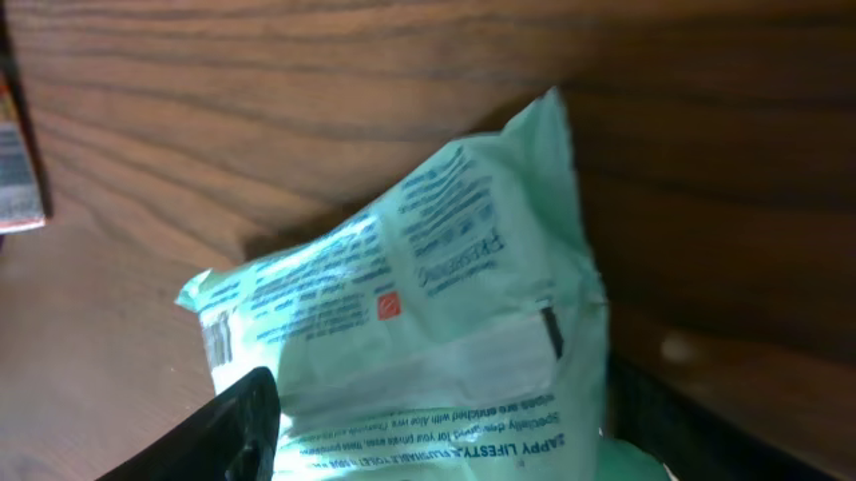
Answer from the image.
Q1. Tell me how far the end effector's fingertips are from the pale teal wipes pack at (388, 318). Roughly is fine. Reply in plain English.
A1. The straight-line distance between the gripper tips and the pale teal wipes pack at (388, 318) is 2 centimeters.

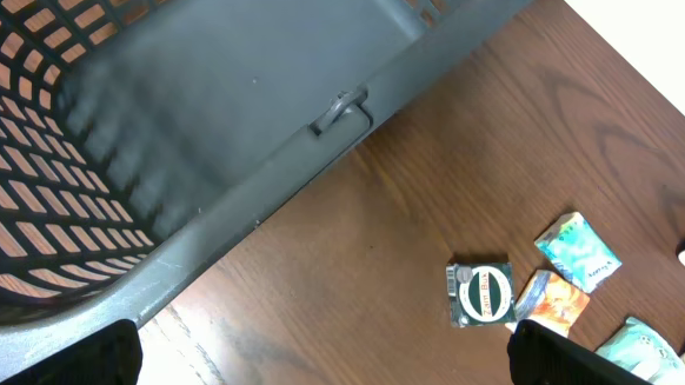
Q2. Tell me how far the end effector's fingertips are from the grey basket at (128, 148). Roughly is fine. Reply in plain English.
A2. The straight-line distance between the gripper tips and the grey basket at (128, 148) is 35 centimeters.

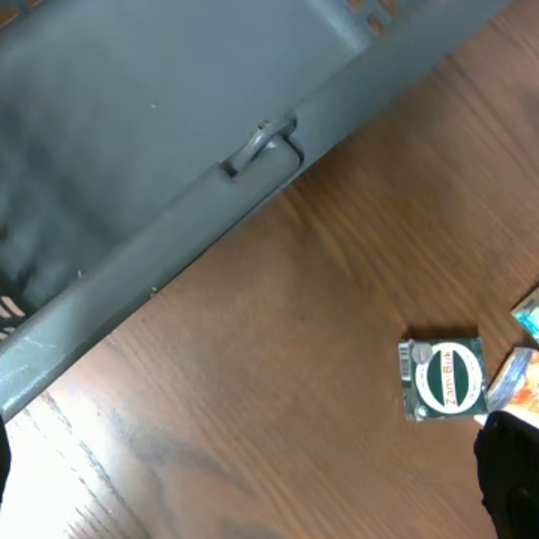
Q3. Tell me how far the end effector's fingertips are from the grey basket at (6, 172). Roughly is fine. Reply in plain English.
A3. The straight-line distance between the gripper tips and the grey basket at (6, 172) is 34 centimeters.

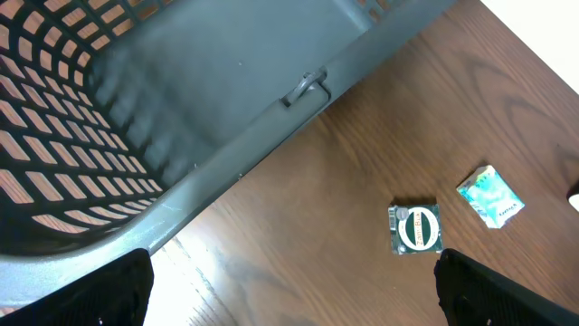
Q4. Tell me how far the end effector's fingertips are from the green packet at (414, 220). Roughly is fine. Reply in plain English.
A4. The straight-line distance between the gripper tips and the green packet at (414, 220) is 33 centimeters.

